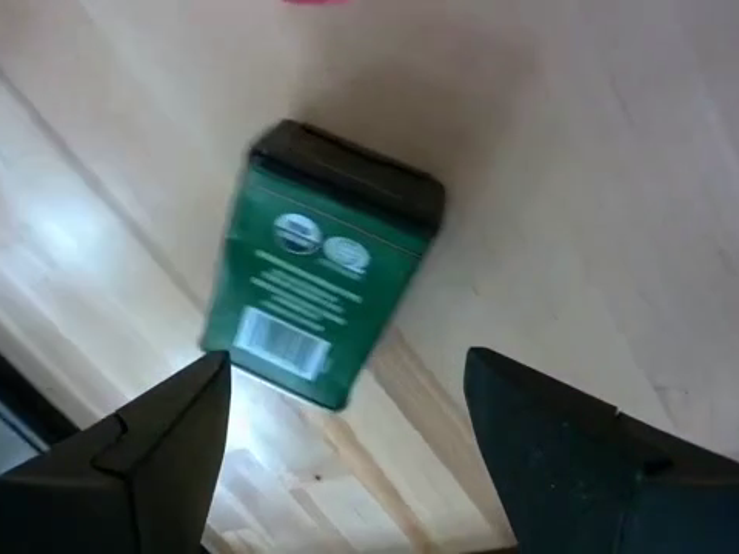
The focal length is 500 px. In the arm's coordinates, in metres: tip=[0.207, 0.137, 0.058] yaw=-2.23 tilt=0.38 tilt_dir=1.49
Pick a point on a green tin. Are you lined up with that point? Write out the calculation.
Green tin: at (322, 263)
Where the gripper would land: (383, 278)
Error right in the picture ≈ -0.018 m
Error up in the picture ≈ 0.001 m
Picture right, in the arm's axes = (cos(yaw), sin(yaw)) = (cos(-2.23), sin(-2.23)) = (-0.612, -0.790)
Picture up, in the arm's axes = (-sin(yaw), cos(yaw)) = (0.790, -0.612)
Move = error right * picture right + error up * picture up = -0.018 * (-0.612, -0.790) + 0.001 * (0.790, -0.612) = (0.012, 0.014) m
Goal = tip + move = (0.207, 0.137) + (0.012, 0.014) = (0.219, 0.151) m
Length of the move = sqrt(0.012^2 + 0.014^2) = 0.018 m
Lined up (within 0.02 m)? 0.018 < 0.02, so yes
